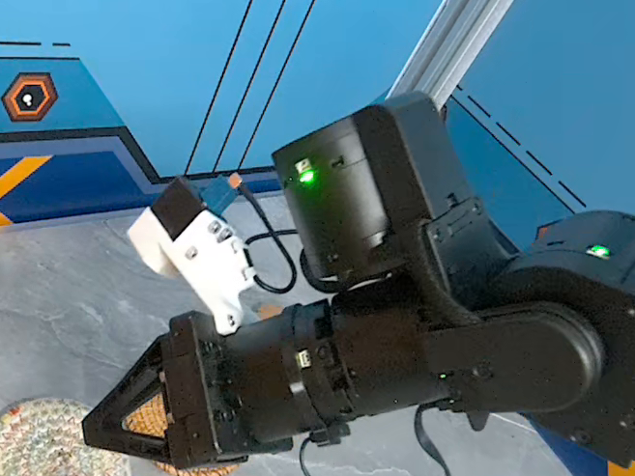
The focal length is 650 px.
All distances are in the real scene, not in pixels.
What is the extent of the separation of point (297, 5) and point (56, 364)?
36.9 centimetres

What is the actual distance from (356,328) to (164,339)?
0.318 ft

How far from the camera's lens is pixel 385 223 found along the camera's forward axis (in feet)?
0.93

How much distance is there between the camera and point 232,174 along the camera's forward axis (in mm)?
728

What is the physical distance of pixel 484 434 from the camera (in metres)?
0.65

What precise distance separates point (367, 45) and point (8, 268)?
427 millimetres

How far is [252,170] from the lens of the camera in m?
0.75

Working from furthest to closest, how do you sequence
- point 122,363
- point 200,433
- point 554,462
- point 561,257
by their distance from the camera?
point 554,462
point 122,363
point 200,433
point 561,257

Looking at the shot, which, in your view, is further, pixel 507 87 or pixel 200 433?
pixel 507 87

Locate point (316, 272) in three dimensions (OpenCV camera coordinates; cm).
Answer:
(-0.3, 1.5, 30.1)

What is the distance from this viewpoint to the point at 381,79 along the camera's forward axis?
780 mm

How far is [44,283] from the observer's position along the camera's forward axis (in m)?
0.51

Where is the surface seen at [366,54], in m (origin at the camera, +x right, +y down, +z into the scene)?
(0.042, -0.178, 0.734)

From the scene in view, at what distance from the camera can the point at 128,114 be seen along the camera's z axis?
1.881 ft

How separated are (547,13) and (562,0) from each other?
1.6 cm

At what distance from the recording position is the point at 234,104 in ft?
2.15

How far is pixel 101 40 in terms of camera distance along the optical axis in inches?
19.86

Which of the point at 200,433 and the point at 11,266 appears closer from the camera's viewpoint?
the point at 200,433

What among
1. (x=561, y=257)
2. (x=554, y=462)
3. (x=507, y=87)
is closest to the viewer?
(x=561, y=257)

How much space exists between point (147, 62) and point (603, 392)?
0.43 meters

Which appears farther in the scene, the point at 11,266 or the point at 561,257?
the point at 11,266

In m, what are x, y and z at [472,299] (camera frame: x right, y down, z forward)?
(0.057, 0.024, 0.276)

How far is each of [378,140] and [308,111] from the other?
476 millimetres
